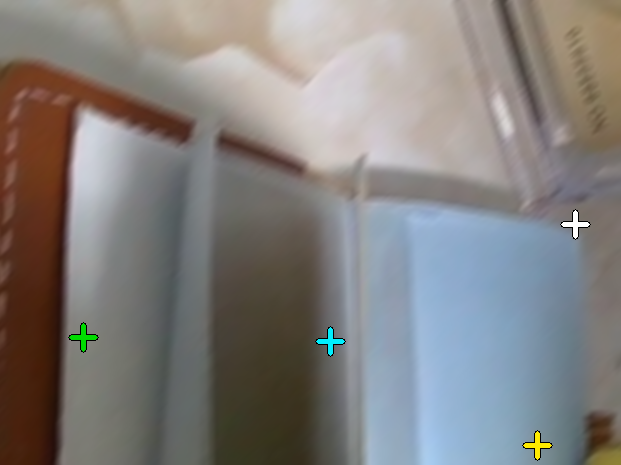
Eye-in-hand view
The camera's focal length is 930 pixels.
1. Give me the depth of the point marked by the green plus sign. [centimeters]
10.1
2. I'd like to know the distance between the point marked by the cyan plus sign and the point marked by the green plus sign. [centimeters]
4.9
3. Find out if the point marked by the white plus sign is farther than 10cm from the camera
yes
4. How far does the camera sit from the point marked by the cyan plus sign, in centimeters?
14.2
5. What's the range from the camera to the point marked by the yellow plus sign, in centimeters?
17.2
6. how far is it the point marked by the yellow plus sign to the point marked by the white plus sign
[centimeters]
7.4
